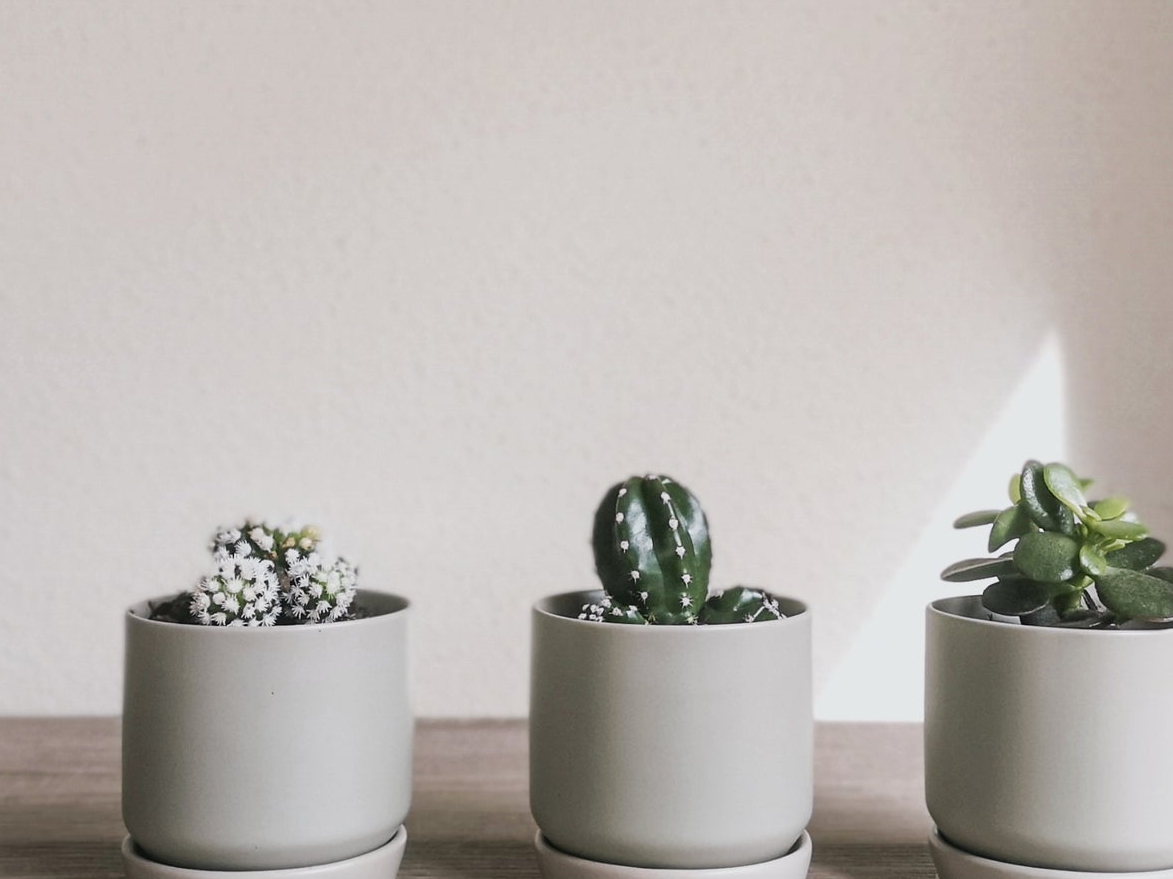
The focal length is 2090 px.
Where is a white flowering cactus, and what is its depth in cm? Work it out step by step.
Location: (268, 582)
Edges: (154, 606), (356, 573)
Apparent span = √((356 - 154)² + (606 - 573)²) = 205 px
Real span ≈ 6.5 cm
Distance from the camera = focal length × real span / apparent span = 2090 × 6.5 / 205 = 66.3 cm
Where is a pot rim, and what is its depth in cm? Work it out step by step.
Location: (297, 626)
Edges: (131, 622), (409, 607)
Apparent span = √((409 - 131)² + (622 - 607)²) = 278 px
Real span ≈ 9.2 cm
Distance from the camera = focal length × real span / apparent span = 2090 × 9.2 / 278 = 69.2 cm
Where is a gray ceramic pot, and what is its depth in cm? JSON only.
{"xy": [1070, 741], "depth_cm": 63.4}
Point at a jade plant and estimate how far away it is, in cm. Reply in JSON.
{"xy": [1070, 555], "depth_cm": 65.6}
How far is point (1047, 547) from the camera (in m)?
0.654
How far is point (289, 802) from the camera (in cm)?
62.9
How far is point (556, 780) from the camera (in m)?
0.649
